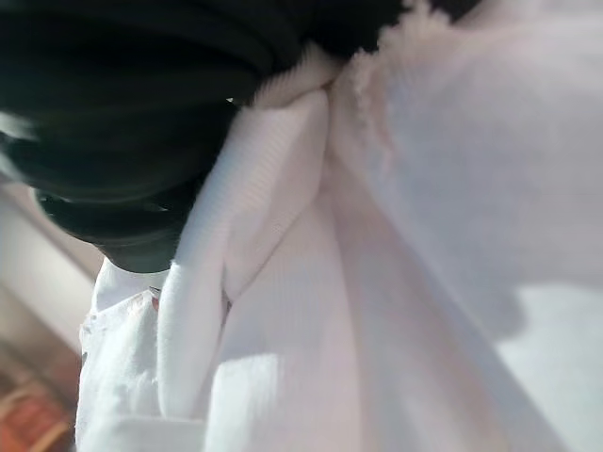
How far off is point [504, 407] from whoever took this picture? In centimetres, please. Reply in plain English. -> I'd estimate 6.6 cm.
How far into the scene is point [550, 334], counting from the camera? In centimetres, please. Reply in plain English. -> That's 6.0 cm.
Q: distance between point [504, 407] and point [316, 389]? In centimetres, please. Reply in plain English. -> It's about 4.2 cm.
What's the depth to point [535, 176]? In centimetres, please. Reply in plain English. -> The camera is 6.0 cm from point [535, 176].
5 cm: is point [316, 389] farther than that from the camera? -> Yes
How far from the camera would you say point [176, 111] is? In centimetres, please. Reply in plain English. -> Around 6.3 cm.
